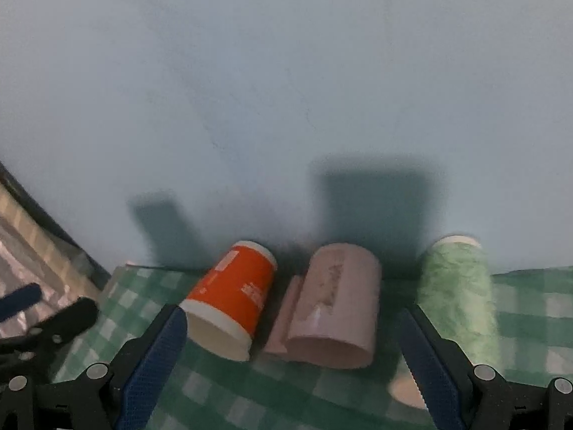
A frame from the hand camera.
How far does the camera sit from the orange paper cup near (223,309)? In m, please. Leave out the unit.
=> 0.262
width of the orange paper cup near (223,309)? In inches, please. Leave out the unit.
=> 2.7
